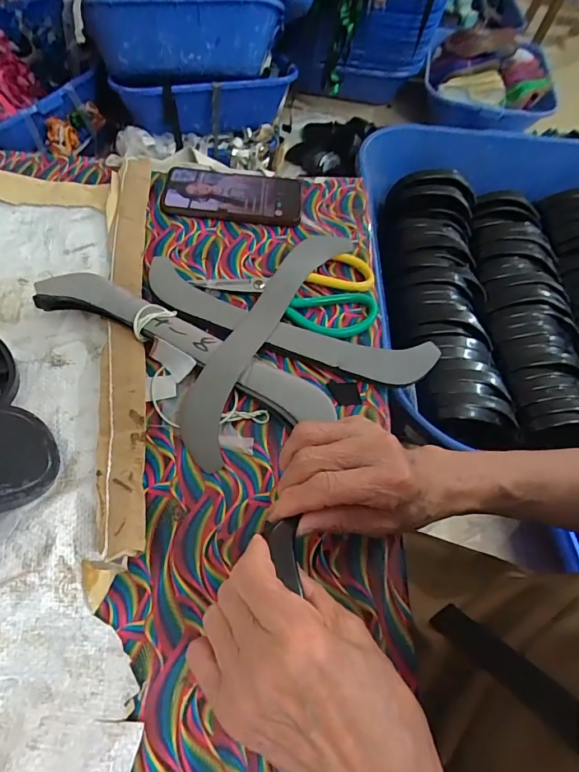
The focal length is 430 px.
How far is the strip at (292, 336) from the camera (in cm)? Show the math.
Edges: (148, 281), (428, 370)
Real span across the line of sight ≈ 28.5 cm
Span in the image = √((428 − 148)² + (370 − 281)²) = 294 px
Depth = focal length × real span ÷ span in the image = 430 × 28.5 ÷ 294 = 41.7 cm
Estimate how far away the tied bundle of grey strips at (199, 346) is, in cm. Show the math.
Edges: (44, 279), (336, 415)
Real span across the line of sight ≈ 29.2 cm
Span in the image = √((336 − 44)² + (415 − 279)²) = 322 px
Depth = focal length × real span ÷ span in the image = 430 × 29.2 ÷ 322 = 39.0 cm
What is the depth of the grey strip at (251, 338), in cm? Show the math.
Edges: (331, 237), (195, 463)
Real span across the line of sight ≈ 25.3 cm
Span in the image = √((331 − 195)² + (463 − 237)²) = 264 px
Depth = focal length × real span ÷ span in the image = 430 × 25.3 ÷ 264 = 41.2 cm
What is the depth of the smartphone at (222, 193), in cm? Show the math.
Edges: (163, 189), (301, 204)
Real span across the line of sight ≈ 16.5 cm
Span in the image = √((301 − 163)² + (204 − 189)²) = 139 px
Depth = focal length × real span ÷ span in the image = 430 × 16.5 ÷ 139 = 51.0 cm
